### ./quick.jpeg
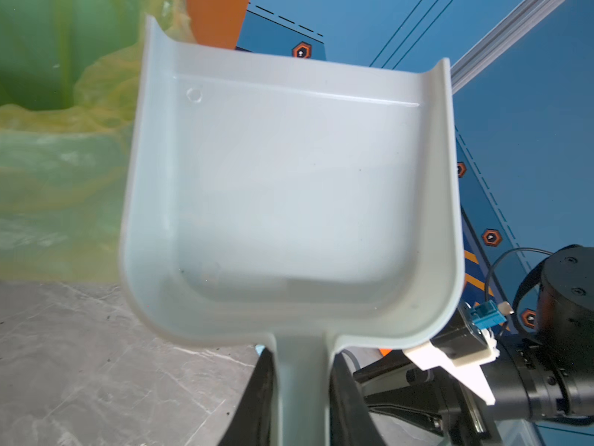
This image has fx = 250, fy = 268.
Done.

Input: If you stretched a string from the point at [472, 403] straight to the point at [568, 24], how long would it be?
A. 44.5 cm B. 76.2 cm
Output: B
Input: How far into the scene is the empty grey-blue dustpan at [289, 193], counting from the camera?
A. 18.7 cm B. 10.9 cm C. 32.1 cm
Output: B
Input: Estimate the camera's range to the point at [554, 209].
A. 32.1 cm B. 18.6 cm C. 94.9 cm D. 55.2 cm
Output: D
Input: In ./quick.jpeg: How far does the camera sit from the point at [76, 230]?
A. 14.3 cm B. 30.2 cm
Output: A
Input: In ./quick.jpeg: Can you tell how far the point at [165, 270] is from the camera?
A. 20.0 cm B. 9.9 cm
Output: B
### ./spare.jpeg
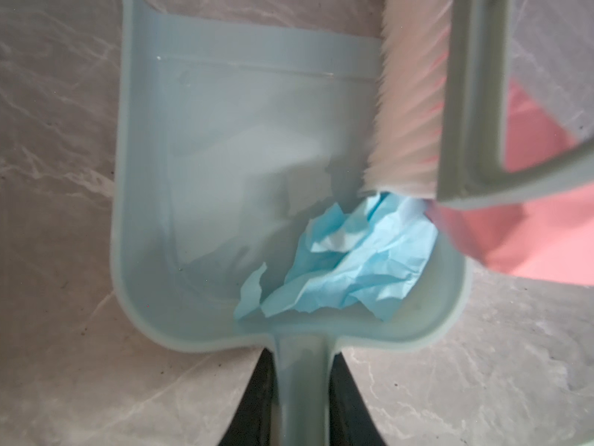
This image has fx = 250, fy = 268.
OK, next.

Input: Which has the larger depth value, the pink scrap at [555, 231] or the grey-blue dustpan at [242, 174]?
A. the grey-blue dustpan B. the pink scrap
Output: A
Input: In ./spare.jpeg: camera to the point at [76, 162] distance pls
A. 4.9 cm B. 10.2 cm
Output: B
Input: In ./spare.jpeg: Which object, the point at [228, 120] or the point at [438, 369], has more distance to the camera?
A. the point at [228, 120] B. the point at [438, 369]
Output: B
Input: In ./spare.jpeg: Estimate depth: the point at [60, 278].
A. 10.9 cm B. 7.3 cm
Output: A
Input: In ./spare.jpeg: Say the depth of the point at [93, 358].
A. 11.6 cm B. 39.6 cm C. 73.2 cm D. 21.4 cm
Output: A
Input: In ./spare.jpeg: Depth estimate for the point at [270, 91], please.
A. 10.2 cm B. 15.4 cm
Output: A
